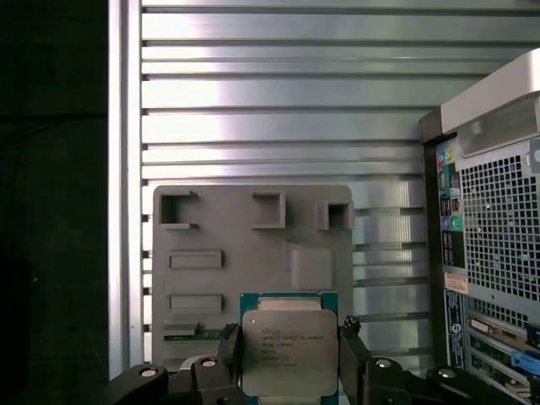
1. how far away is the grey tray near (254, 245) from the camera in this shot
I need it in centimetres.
36.5 cm.
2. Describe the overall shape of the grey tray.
The grey tray is roughly rectangular with rounded corners.
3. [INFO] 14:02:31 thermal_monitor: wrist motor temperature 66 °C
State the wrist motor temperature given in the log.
66 °C
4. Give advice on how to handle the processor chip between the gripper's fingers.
Hold it gently by its edges and avoid touching the contacts underneath.
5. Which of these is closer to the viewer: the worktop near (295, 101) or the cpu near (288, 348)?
The cpu.
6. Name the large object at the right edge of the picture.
A desktop computer case
